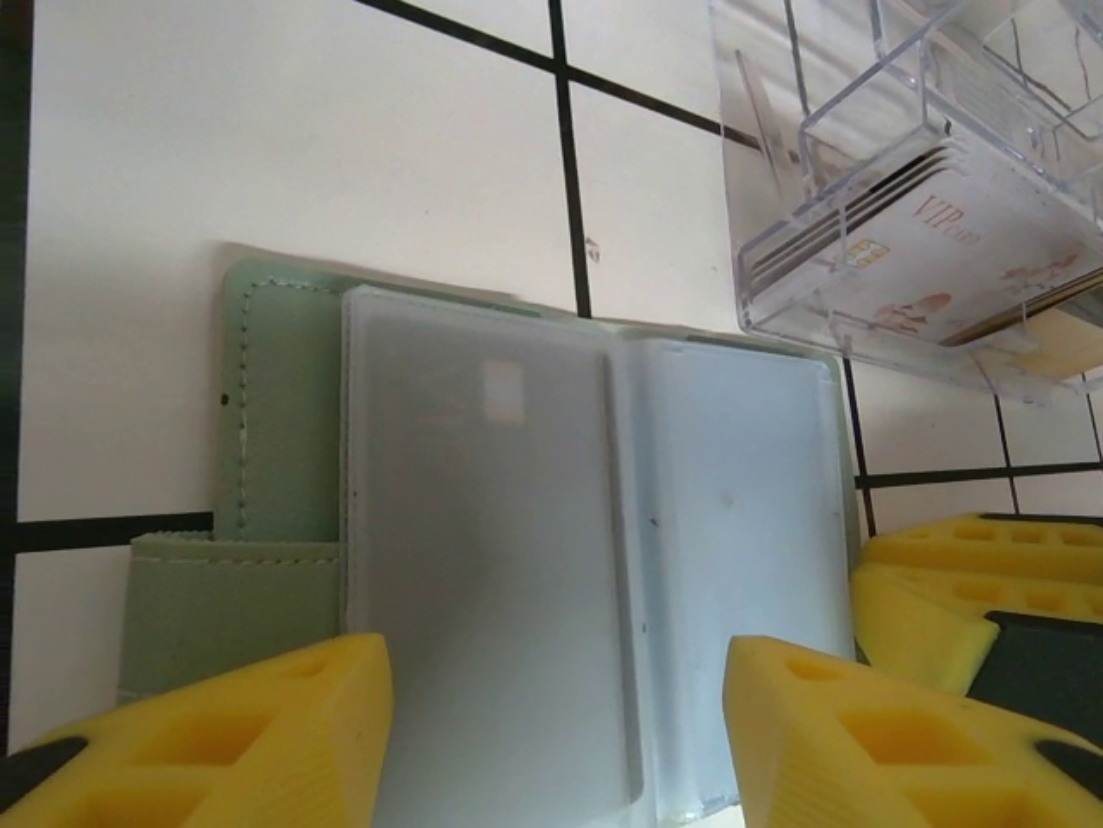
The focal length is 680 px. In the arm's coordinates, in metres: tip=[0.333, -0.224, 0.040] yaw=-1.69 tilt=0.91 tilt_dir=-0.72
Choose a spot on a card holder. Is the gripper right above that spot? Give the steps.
Card holder: pixel (517, 552)
Where the gripper would land: (479, 654)
Gap right in the image ≈ 0.007 m
Gap up in the image ≈ 0.017 m
Image right, in the arm's axes = (cos(yaw), sin(yaw)) = (cos(-1.69), sin(-1.69)) = (-0.119, -0.993)
Image up, in the arm's axes = (-sin(yaw), cos(yaw)) = (0.993, -0.119)
Move = gap right × image right + gap up × image up = 0.007 × (-0.119, -0.993) + 0.017 × (0.993, -0.119) = (0.016, -0.009) m
New position = tip + move = (0.333, -0.224) + (0.016, -0.009) = (0.349, -0.233) m
Length of the move = √(0.016² + (-0.009)²) = 0.018 m
Lined up (within 0.02 m)? 0.018 < 0.02, so yes
